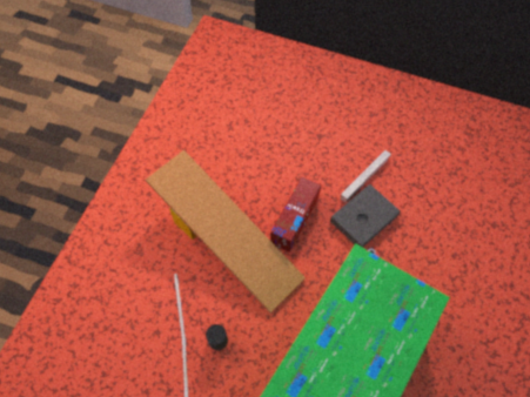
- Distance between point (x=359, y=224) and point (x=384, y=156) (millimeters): 113
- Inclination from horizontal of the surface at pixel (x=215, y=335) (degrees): 1
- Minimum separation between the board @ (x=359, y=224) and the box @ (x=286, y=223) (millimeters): 26
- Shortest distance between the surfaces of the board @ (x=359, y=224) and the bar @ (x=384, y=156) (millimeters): 6
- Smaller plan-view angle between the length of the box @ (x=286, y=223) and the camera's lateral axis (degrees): 63
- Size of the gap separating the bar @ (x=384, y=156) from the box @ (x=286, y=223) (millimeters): 28
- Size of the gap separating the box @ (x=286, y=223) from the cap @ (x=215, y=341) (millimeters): 122
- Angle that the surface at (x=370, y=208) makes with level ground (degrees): 1
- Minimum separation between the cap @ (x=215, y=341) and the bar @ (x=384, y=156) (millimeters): 227
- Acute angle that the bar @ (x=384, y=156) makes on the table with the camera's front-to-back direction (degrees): 43
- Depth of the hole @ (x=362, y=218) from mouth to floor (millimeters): 5
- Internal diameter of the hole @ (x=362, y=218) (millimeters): 15
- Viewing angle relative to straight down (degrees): 30
